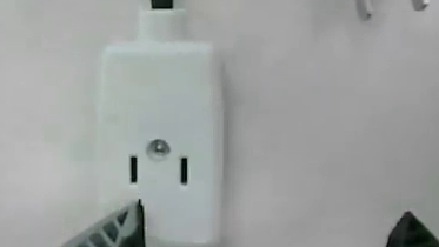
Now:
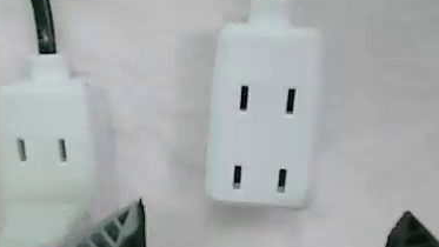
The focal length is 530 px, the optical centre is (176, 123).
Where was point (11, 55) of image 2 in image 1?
out of view
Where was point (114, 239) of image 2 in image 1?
on the gripper
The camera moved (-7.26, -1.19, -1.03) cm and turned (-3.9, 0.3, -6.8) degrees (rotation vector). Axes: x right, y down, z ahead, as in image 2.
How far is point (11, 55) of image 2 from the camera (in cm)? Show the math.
Same point in image 1: out of view, so can't triangulate
Estimated depth ≈ 16.7 cm
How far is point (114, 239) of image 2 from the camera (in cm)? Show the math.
Same point in image 1: it moves with the camera, so can't triangulate
Estimated depth ≈ 11.2 cm
